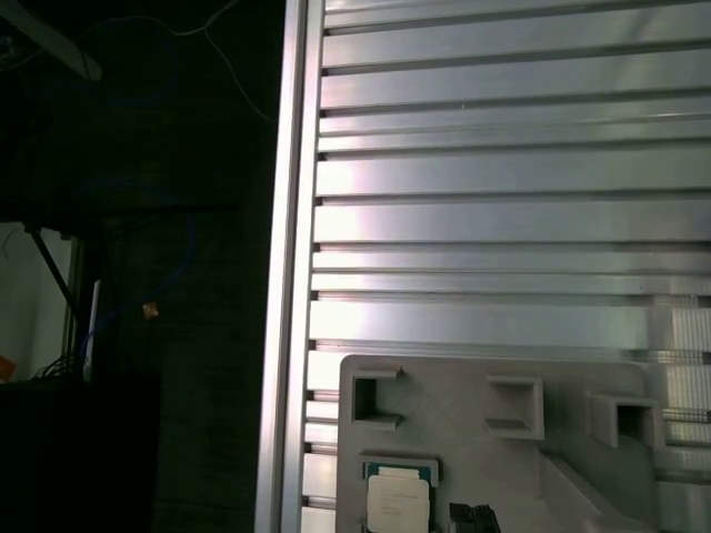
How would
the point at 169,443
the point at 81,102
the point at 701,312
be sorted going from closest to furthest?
the point at 701,312 → the point at 169,443 → the point at 81,102

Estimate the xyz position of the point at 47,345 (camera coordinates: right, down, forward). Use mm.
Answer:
(-841, 202, 1189)

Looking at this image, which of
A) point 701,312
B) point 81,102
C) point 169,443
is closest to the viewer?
point 701,312

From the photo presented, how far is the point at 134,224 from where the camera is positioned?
1258 mm

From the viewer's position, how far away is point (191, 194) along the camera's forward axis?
1268 mm

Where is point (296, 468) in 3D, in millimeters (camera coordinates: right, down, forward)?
(-44, 149, 333)

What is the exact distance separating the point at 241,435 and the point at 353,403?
3.129 feet

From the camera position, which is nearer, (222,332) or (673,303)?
(673,303)

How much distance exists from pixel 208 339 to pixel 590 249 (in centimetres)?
106.1

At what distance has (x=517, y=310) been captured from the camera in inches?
12.99

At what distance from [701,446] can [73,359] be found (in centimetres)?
136.4

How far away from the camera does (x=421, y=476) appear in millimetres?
319

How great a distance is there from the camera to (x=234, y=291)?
3.954 feet

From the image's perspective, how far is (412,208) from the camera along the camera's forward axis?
343 millimetres

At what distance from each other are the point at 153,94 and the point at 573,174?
4.354 ft

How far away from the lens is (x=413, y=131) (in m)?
0.348

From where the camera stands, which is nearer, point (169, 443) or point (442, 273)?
point (442, 273)

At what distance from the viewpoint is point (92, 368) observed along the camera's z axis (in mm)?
1223

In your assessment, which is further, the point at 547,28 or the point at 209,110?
the point at 209,110

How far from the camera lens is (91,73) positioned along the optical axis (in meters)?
1.364

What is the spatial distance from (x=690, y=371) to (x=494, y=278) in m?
0.153

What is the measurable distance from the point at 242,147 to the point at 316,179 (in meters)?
0.995

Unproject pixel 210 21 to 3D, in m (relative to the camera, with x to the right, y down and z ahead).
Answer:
(-0.437, -0.760, 1.321)
